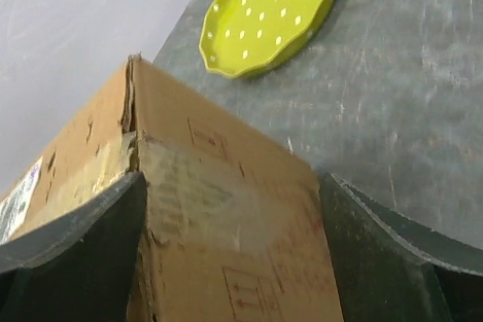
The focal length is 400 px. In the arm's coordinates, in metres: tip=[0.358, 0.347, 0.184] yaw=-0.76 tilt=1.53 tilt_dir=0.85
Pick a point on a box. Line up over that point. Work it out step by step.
Box: pixel (235, 290)
Spot straight below the gripper: (407, 281)
Error right in the image ≈ -0.023 m
Error up in the image ≈ -0.028 m
Image right, in the arm's axes = (cos(yaw), sin(yaw)) = (cos(-0.76), sin(-0.76)) = (0.725, -0.689)
Image up, in the arm's axes = (-sin(yaw), cos(yaw)) = (0.689, 0.725)
Move = error right * image right + error up * image up = -0.023 * (0.725, -0.689) + (-0.028) * (0.689, 0.725) = (-0.036, -0.004) m
New position = tip + move = (0.358, 0.347) + (-0.036, -0.004) = (0.322, 0.343) m
Length of the move = sqrt((-0.036)^2 + (-0.004)^2) = 0.036 m
Already lined up (within 0.02 m)? 0.036 >= 0.02, so no
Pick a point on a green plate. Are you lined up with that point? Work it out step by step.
Green plate: pixel (269, 7)
Spot straight below the gripper: (407, 281)
Error right in the image ≈ -0.070 m
Error up in the image ≈ 0.319 m
Image right, in the arm's axes = (cos(yaw), sin(yaw)) = (cos(-0.76), sin(-0.76)) = (0.725, -0.689)
Image up, in the arm's axes = (-sin(yaw), cos(yaw)) = (0.689, 0.725)
Move = error right * image right + error up * image up = -0.070 * (0.725, -0.689) + 0.319 * (0.689, 0.725) = (0.169, 0.280) m
New position = tip + move = (0.358, 0.347) + (0.169, 0.280) = (0.527, 0.627) m
Length of the move = sqrt(0.169^2 + 0.280^2) = 0.327 m
Lined up (within 0.02 m)? 0.327 >= 0.02, so no
